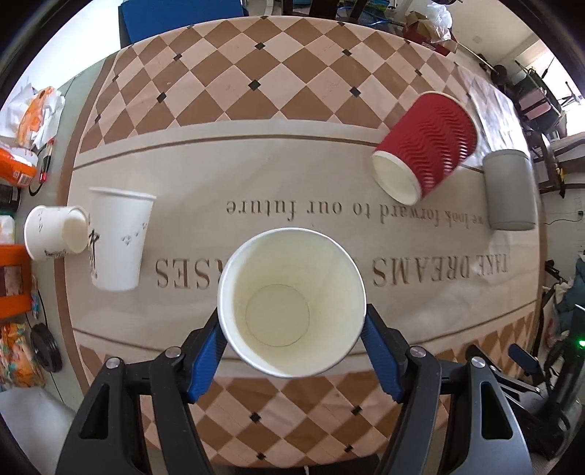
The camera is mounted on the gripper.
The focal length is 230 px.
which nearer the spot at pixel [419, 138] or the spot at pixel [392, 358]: the spot at pixel [392, 358]
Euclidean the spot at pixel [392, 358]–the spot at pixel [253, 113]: 25.4 cm
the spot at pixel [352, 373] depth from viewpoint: 22.1 cm
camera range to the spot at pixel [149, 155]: 20.5 cm
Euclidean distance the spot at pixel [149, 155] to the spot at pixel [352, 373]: 34.4 cm
